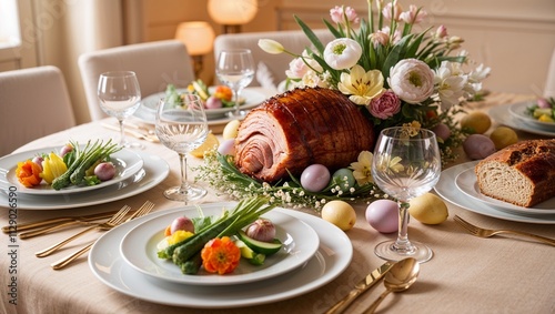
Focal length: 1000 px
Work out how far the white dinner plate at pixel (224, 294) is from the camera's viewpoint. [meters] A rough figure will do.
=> 1.1 m
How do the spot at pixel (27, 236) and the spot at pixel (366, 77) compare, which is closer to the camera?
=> the spot at pixel (27, 236)
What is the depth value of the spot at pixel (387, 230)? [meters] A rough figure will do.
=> 1.3 m
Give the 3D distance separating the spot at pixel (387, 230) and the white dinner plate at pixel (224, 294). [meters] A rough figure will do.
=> 0.3 m
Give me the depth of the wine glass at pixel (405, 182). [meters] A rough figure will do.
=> 1.2 m
